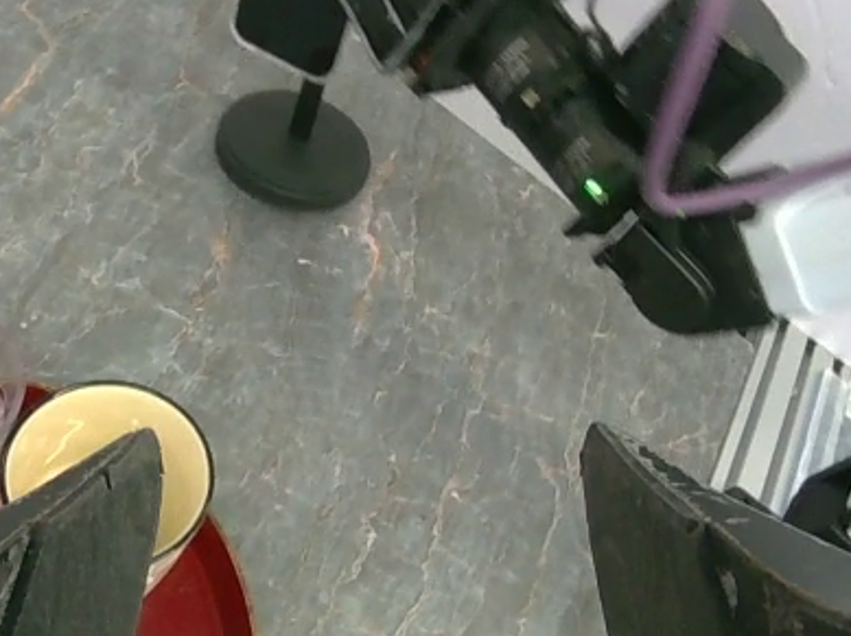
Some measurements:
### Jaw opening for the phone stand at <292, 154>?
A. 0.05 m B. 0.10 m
B. 0.10 m

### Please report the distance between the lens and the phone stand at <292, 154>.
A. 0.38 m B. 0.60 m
B. 0.60 m

